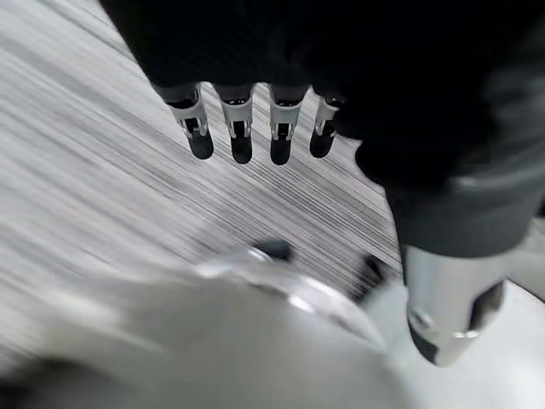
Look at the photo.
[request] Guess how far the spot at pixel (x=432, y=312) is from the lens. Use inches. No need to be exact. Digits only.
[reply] 3
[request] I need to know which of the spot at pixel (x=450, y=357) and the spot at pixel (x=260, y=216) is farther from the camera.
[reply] spot at pixel (x=260, y=216)
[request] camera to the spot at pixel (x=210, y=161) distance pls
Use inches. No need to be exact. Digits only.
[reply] 22
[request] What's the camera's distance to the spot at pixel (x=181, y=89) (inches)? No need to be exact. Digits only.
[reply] 4
